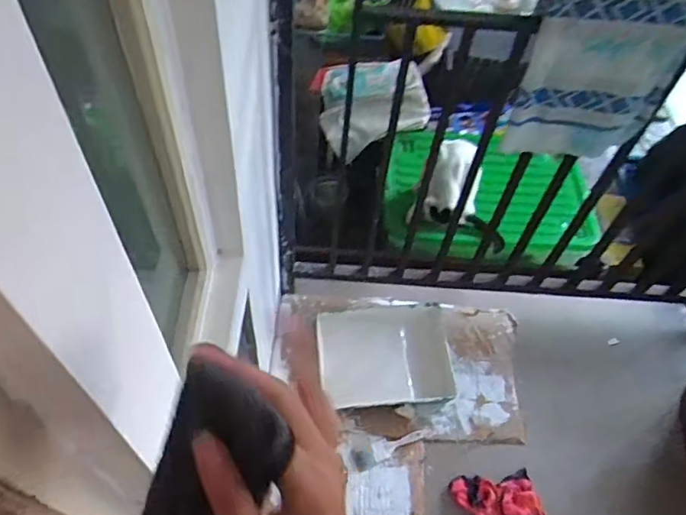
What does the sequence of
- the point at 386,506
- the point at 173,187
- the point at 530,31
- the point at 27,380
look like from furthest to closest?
the point at 386,506
the point at 530,31
the point at 173,187
the point at 27,380

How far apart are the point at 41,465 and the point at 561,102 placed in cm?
98.1

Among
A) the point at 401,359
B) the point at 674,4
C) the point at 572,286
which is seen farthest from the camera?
the point at 572,286

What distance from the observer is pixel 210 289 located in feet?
2.798

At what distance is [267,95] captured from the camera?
985mm

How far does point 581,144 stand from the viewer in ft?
3.538

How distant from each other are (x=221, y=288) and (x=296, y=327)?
0.681 m

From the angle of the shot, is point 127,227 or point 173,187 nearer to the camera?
point 173,187

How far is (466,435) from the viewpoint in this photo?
1.469 metres

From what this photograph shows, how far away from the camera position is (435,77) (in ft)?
6.844

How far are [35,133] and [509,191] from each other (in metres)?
1.098

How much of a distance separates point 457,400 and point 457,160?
66.3 centimetres

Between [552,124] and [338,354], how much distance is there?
2.570 ft

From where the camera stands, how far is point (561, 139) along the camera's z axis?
3.582ft

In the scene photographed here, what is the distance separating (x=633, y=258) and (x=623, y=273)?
0.072 metres

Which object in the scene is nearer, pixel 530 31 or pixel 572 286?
pixel 530 31

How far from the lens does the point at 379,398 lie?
4.871ft

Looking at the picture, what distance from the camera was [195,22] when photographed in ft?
1.862

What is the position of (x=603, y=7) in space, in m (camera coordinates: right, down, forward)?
(0.396, -0.380, 0.858)

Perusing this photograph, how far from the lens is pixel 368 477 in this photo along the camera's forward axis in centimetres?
136.9

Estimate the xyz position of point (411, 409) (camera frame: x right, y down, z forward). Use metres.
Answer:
(0.180, 0.400, 1.484)

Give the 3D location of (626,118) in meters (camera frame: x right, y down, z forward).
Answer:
(0.532, -0.262, 1.060)

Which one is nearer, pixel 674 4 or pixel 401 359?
pixel 674 4
